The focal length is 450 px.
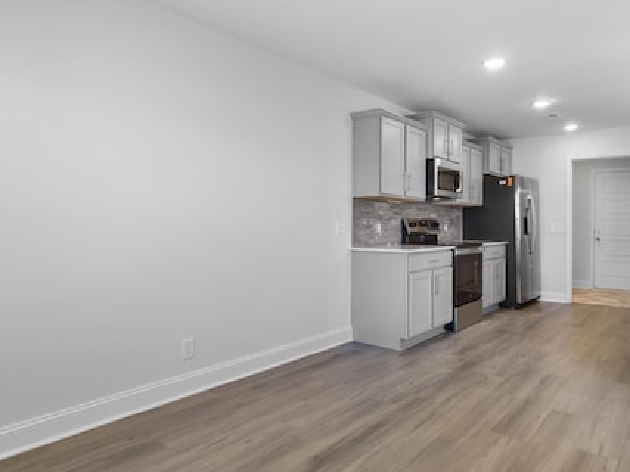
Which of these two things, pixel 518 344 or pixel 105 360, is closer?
pixel 105 360

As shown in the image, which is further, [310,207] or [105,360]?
[310,207]

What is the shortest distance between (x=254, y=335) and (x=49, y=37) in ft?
7.36

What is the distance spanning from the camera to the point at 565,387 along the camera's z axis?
3.02m

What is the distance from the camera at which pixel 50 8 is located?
2.35m

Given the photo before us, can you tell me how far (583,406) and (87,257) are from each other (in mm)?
3048

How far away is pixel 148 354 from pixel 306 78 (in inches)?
97.8

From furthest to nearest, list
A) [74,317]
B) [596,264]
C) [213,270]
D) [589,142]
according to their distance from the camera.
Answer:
[596,264] → [589,142] → [213,270] → [74,317]

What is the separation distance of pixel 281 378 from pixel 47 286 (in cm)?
165

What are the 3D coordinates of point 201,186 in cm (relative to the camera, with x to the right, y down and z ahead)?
(-75, -33, 302)

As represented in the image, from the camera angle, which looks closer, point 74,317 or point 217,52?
point 74,317

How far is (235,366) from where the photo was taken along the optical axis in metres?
3.26

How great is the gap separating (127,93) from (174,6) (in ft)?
2.16

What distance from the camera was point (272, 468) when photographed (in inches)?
81.8

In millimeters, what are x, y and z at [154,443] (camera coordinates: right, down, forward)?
(-818, 1060, 2341)

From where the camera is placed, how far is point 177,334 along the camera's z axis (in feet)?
9.58

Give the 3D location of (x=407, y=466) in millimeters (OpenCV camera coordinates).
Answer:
(432, 1067, 2058)

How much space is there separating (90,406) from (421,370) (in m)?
2.22

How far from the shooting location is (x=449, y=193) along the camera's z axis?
194 inches

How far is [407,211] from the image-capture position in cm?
510

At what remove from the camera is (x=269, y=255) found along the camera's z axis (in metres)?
3.49

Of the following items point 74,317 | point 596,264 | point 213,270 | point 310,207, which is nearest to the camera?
point 74,317

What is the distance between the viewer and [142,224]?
2725mm
